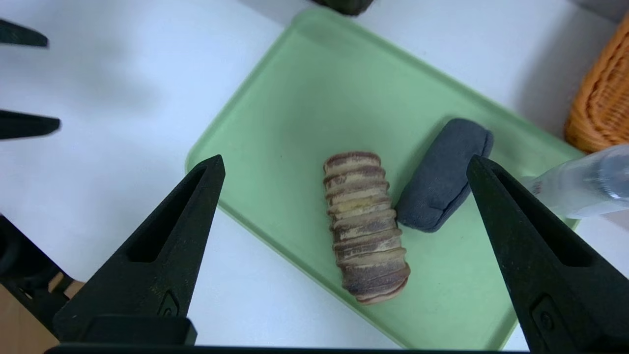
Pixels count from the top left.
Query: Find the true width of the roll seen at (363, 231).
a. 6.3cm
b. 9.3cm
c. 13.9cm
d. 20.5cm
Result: a
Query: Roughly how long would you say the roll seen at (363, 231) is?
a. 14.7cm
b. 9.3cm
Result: a
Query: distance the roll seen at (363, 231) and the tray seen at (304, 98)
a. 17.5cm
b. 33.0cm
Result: a
